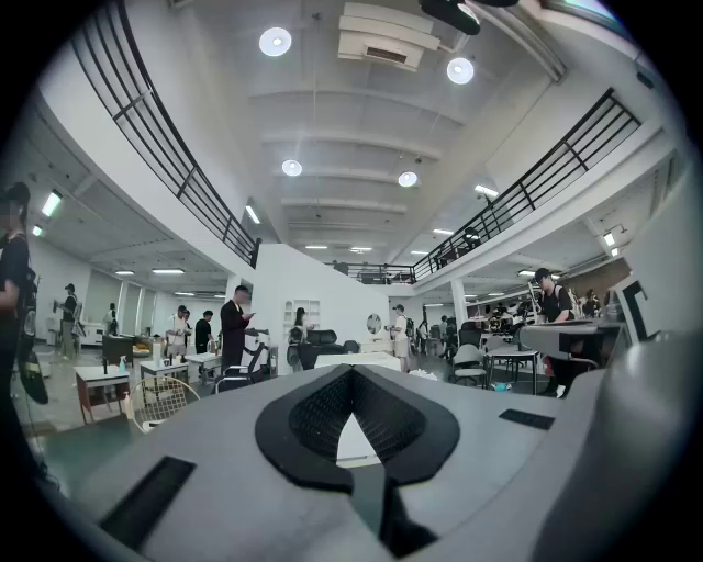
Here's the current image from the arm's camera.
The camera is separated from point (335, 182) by 18.5 feet.
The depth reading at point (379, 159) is 15.6 feet.
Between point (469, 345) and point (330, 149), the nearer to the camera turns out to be point (469, 345).
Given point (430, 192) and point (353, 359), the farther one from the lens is point (430, 192).
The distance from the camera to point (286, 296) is 14.8 feet.
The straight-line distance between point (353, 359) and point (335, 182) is 20.8 feet.
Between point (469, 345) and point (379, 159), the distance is 18.9 feet.
